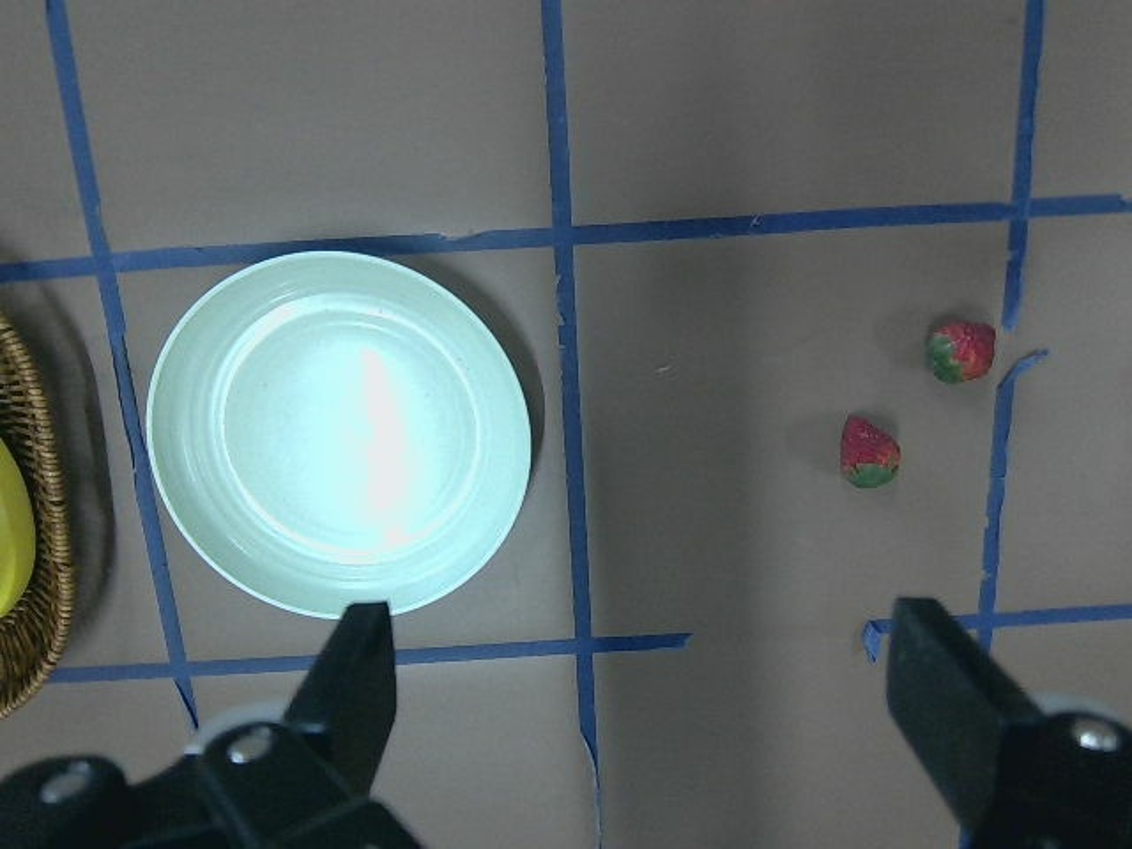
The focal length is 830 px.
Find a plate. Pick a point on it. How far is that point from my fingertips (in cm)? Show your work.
Where the fingertips would meet: pixel (640, 622), depth ≈ 15.9 cm
Plate: pixel (340, 425), depth ≈ 44.4 cm
Ahead = object depth - fingertip depth = 44.4 - 15.9 = 28.5 cm
Right of the fingertips ≈ -14.0 cm
Down from the fingertips ≈ -3.7 cm
Straight-line distance = sqrt(ahead^2 + right^2 + down^2) = sqrt(28.5^2 + (-14.0)^2 + (-3.7)^2) = 32.0 cm
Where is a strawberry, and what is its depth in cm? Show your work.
Location: (871, 451)
Edge pixels: (870, 423), (870, 487)
Size in the image = 487 - 423 = 64 px
Real size ≈ 3.4 cm
Distance from the camera = focal length * real size / size in the image = 830 * 3.4 / 64 = 44.1 cm
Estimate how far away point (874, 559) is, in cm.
48.0
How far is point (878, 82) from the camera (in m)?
0.414
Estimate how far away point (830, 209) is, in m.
0.428
